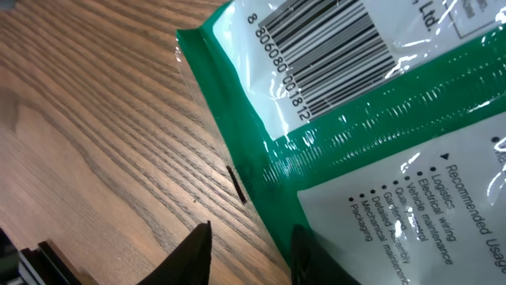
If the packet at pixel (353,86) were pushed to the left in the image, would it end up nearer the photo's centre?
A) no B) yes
B
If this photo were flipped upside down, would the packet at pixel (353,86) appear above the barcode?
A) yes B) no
A
